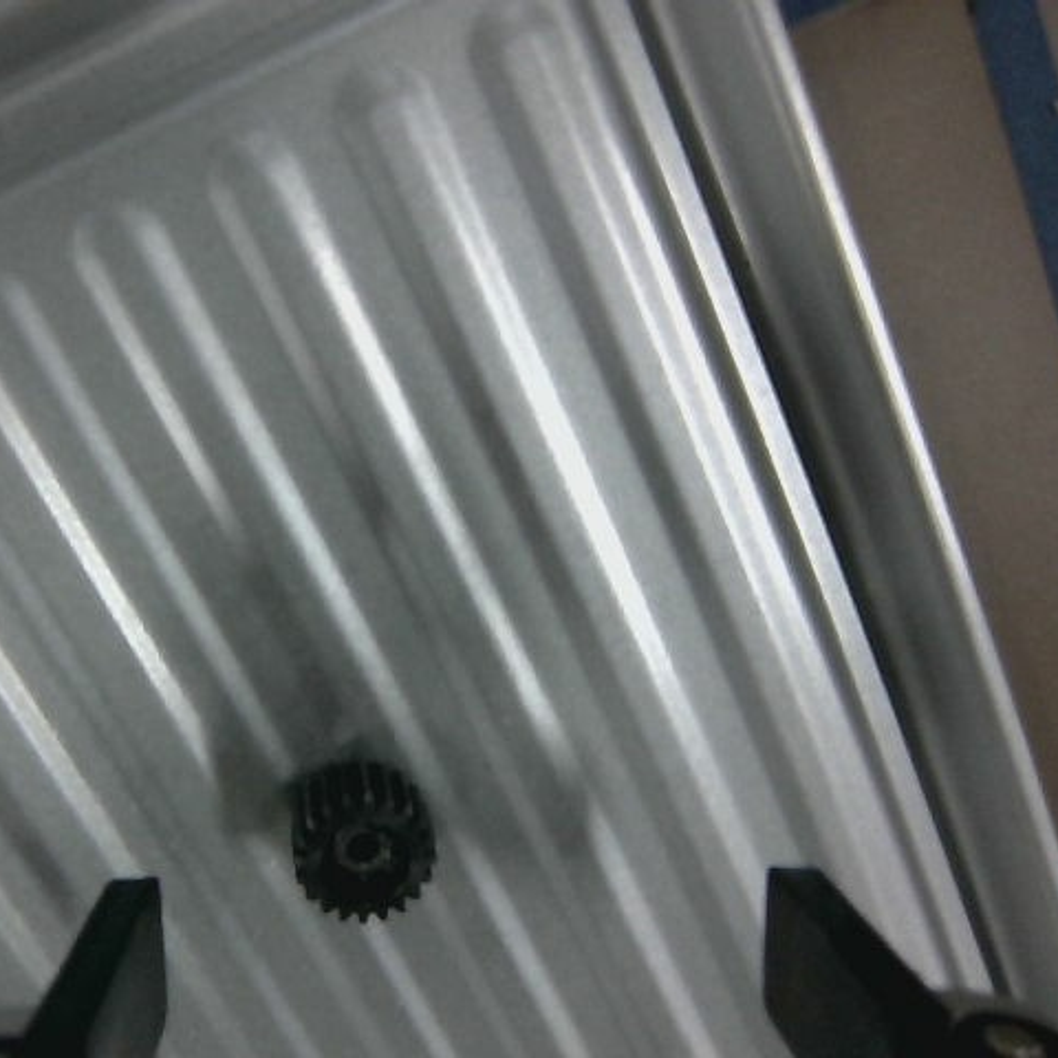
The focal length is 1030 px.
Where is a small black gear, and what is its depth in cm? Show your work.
Location: (364, 838)
Endpoints: (364, 763), (364, 920)
Size in pixels = 920 − 763 = 157 px
Physical size ≈ 2.3 cm
Distance from the camera = focal length × physical size ÷ size in pixels = 1030 × 2.3 ÷ 157 = 15.1 cm
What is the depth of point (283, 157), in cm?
13.9
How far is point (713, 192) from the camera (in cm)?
14.6
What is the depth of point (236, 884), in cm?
16.3
